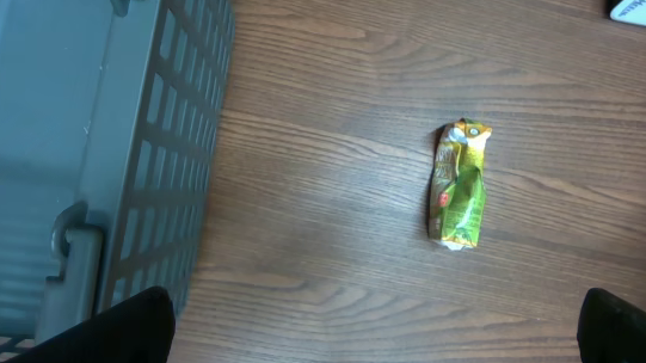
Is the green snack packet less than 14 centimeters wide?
yes
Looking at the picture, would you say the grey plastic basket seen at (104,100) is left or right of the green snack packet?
left
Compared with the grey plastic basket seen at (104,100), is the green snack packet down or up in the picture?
down
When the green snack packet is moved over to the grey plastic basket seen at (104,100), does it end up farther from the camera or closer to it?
closer
